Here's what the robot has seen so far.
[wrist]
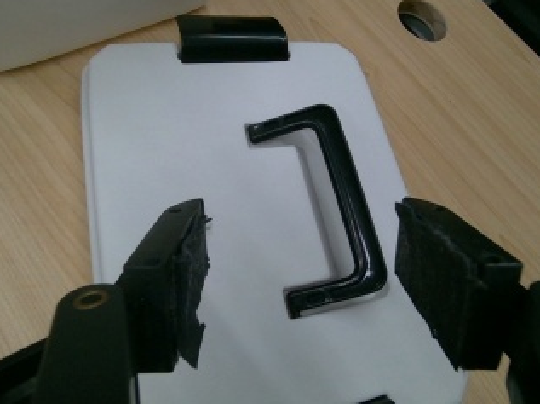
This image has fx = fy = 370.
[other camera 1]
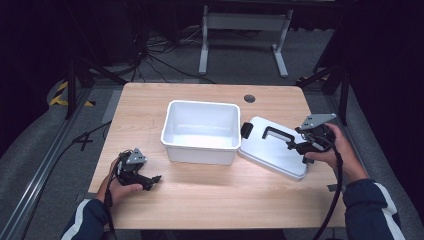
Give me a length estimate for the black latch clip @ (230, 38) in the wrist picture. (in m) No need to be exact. 0.07 m
